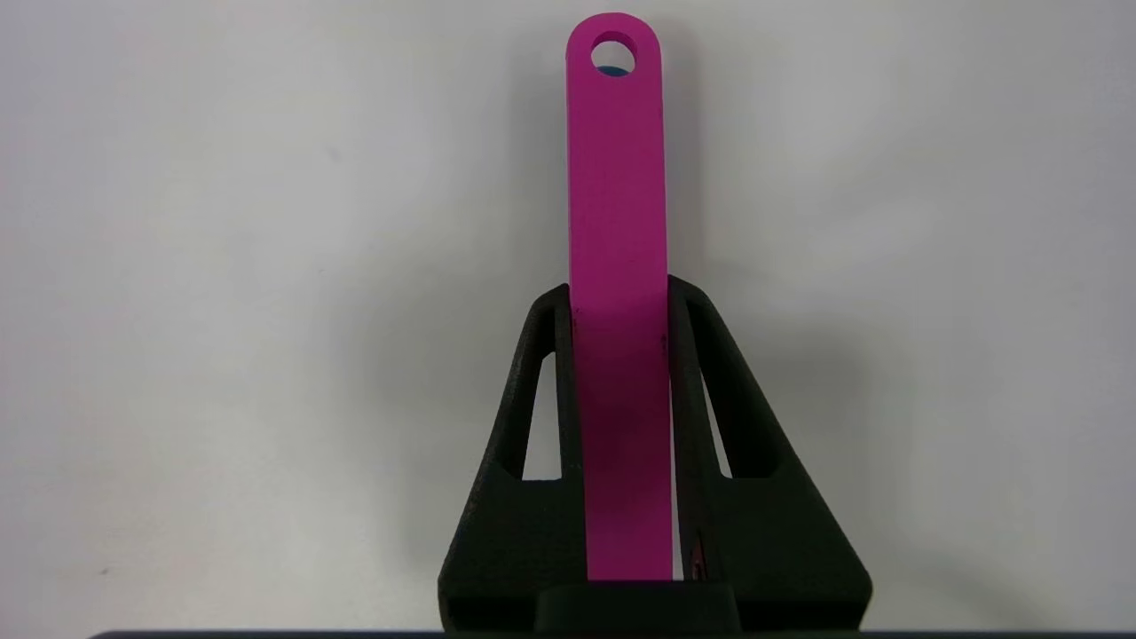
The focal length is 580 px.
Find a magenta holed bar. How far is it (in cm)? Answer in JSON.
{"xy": [616, 223], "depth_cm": 11.8}
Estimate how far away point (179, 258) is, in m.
0.14
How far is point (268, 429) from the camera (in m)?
0.14
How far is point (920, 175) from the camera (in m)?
0.14
